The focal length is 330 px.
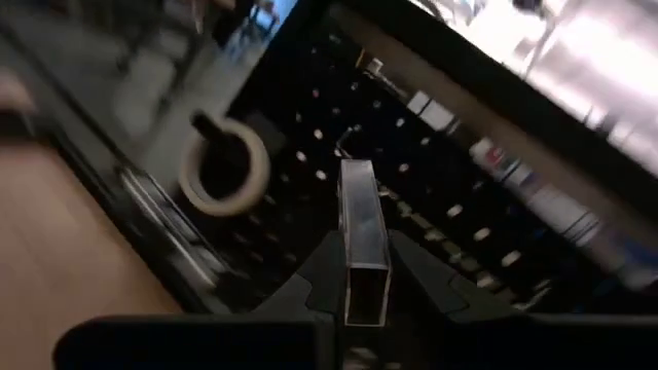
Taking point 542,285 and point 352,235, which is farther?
point 542,285

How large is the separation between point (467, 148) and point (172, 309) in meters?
0.391

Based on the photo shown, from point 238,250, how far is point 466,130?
294 mm

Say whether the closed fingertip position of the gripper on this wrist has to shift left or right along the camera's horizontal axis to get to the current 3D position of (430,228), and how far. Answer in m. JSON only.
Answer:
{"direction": "right", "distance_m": 0.087}

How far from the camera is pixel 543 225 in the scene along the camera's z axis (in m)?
0.296

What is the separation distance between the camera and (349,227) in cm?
10.3

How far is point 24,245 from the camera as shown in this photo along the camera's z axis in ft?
1.203

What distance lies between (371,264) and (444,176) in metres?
0.259

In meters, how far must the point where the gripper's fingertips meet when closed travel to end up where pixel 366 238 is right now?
0.012

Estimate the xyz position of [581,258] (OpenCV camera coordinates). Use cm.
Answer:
(21.6, 6.2, 28.7)

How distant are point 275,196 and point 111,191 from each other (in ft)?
0.875

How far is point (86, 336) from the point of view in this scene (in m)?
0.036

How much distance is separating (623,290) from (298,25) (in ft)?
1.310

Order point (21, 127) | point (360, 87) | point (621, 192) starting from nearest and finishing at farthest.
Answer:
point (621, 192) → point (360, 87) → point (21, 127)

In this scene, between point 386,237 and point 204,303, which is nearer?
point 386,237

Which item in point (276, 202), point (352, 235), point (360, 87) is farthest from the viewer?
point (276, 202)

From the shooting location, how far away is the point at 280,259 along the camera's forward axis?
1.293 ft

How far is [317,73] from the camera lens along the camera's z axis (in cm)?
36.9

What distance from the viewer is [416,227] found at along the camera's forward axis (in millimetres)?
336

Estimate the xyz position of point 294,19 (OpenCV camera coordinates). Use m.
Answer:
(-0.041, -0.188, 0.375)

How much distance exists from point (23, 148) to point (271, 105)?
0.378 metres

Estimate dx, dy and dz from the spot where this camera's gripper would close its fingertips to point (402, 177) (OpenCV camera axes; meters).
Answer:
(0.062, -0.028, 0.231)

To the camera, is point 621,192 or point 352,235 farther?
point 621,192

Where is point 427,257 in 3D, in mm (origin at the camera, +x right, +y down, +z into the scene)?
(24, 18, 84)

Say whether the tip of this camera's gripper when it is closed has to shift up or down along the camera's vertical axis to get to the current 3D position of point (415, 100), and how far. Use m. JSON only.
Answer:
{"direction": "up", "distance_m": 0.104}

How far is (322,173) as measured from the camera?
37.1 cm

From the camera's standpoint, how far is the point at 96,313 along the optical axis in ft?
1.164
